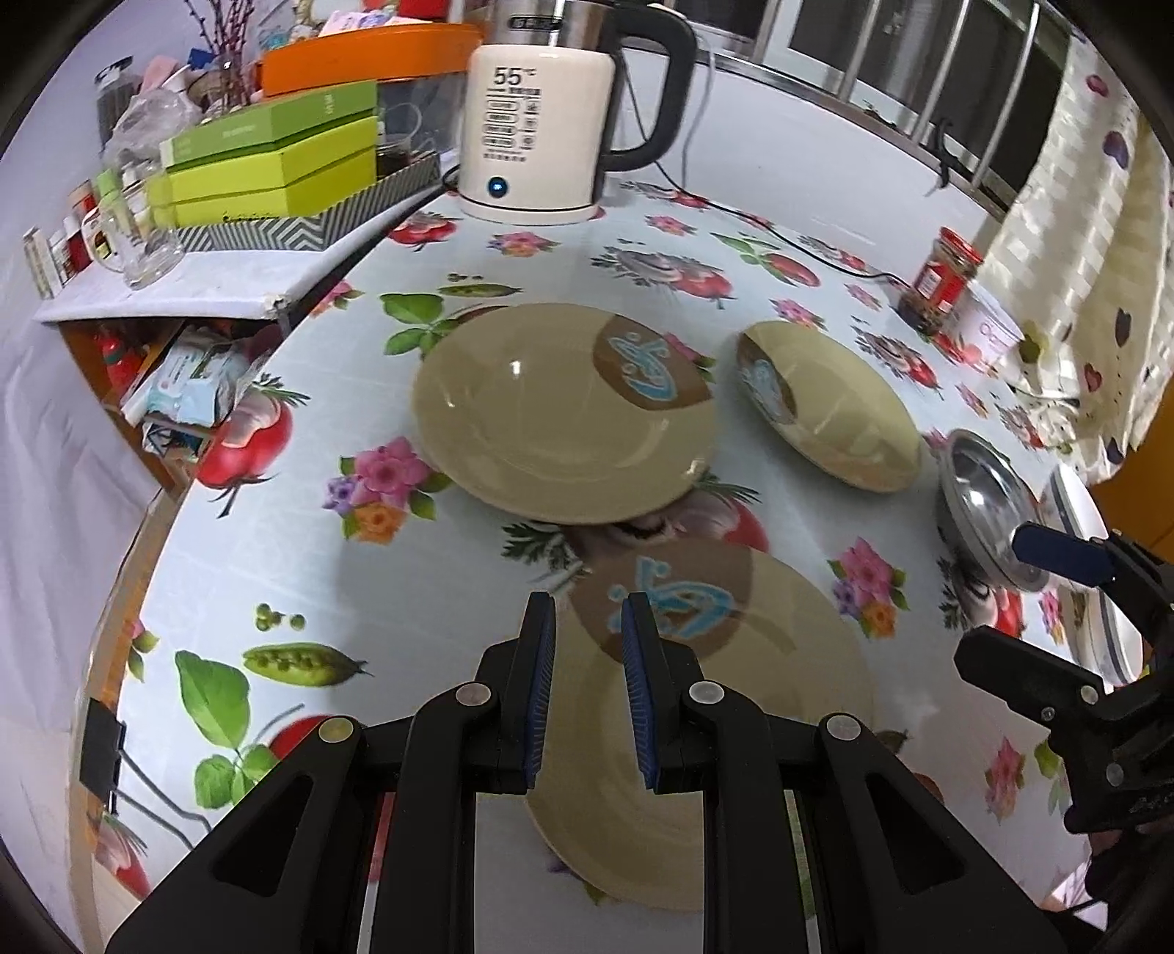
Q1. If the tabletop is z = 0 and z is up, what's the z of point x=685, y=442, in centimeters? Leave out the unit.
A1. 1.6

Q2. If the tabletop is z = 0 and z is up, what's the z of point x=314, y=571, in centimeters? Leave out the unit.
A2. 0.0

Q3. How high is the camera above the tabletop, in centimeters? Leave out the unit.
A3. 16.8

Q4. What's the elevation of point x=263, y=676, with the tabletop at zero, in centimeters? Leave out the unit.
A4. 0.0

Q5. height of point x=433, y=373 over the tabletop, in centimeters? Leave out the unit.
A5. 1.7

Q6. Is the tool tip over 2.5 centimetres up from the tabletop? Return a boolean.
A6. True

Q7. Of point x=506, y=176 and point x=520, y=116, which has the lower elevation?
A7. point x=506, y=176

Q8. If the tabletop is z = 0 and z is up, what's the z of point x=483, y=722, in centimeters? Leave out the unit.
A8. 7.9

